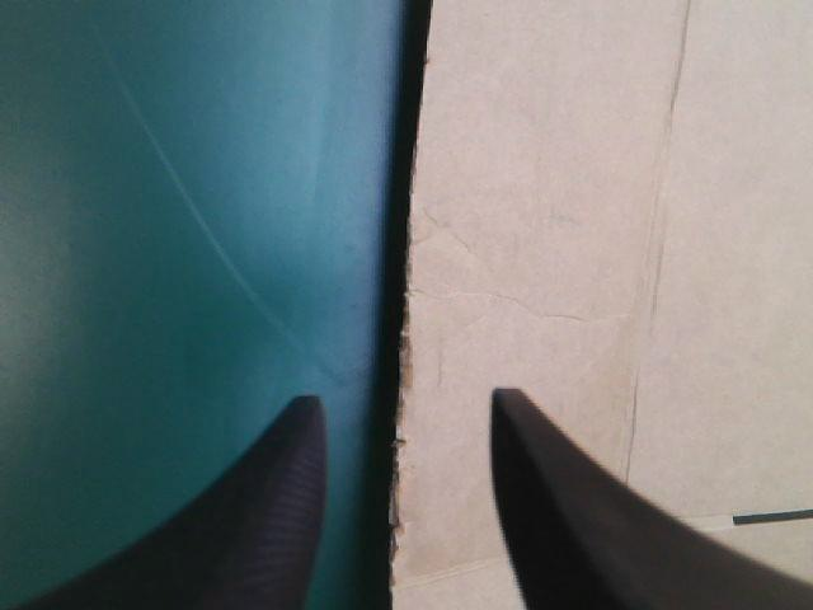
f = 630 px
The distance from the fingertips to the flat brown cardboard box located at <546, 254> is 12 centimetres.
